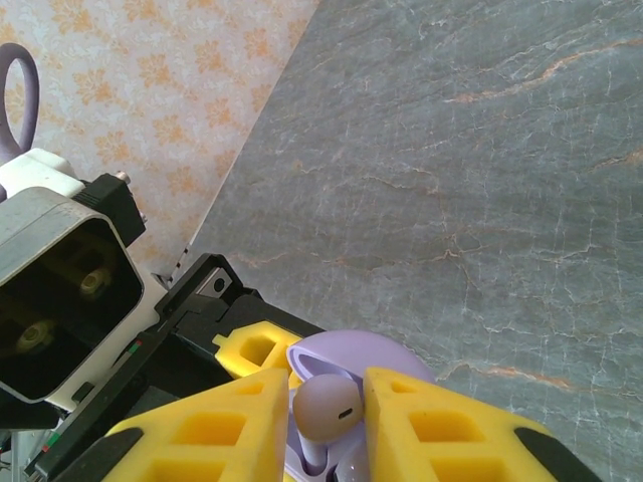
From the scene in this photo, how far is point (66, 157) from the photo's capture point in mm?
600

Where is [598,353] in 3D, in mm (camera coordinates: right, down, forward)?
(175, 75, 250)

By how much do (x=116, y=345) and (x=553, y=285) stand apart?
0.278 meters

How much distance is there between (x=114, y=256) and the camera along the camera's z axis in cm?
10.9

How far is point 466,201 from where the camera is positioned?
1.152 ft

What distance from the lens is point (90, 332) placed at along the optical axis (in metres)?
0.113

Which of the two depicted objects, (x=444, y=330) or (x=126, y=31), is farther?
(x=126, y=31)

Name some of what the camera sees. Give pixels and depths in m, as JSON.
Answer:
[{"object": "lavender earbud", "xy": [327, 404], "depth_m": 0.087}]

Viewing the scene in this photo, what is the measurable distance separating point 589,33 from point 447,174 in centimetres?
16.0

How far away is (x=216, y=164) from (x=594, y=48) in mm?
603

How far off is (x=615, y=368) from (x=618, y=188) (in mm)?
123

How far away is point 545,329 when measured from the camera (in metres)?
0.275

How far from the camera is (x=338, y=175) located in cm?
48.1

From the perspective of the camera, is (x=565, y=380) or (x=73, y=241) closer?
(x=73, y=241)

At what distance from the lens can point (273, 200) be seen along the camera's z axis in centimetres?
55.5

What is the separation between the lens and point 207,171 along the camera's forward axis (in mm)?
740

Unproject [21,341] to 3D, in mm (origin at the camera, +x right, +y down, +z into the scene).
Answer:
(-73, 25, 94)

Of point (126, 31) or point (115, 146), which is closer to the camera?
point (126, 31)
